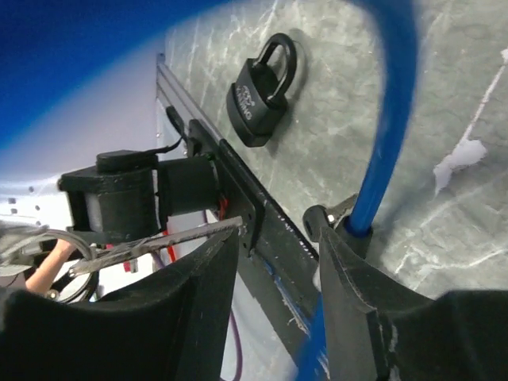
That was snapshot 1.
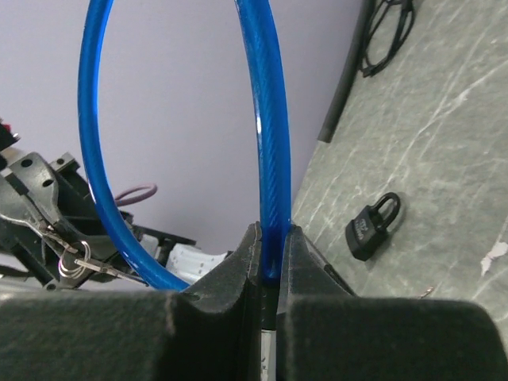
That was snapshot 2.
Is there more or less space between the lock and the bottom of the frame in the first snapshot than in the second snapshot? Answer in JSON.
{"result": "more"}

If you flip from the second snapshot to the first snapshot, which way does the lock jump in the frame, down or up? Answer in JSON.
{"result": "up"}

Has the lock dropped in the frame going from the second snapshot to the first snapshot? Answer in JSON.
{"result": "no"}

